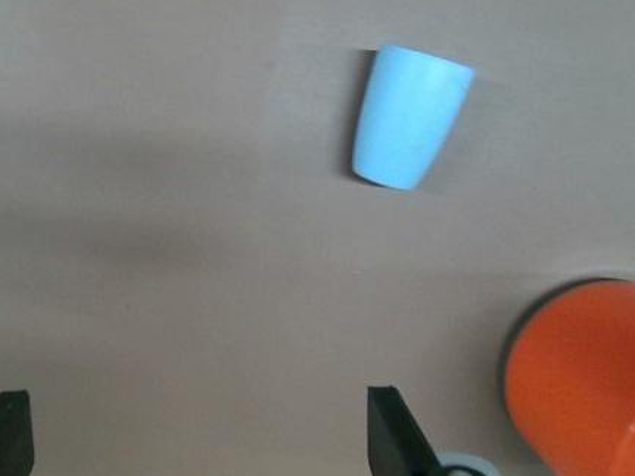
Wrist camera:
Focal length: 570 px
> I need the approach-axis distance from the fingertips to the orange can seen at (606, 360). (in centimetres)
23.1
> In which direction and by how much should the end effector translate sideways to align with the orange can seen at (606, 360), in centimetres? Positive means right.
27.8
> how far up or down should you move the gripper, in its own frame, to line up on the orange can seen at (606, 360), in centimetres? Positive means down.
9.1
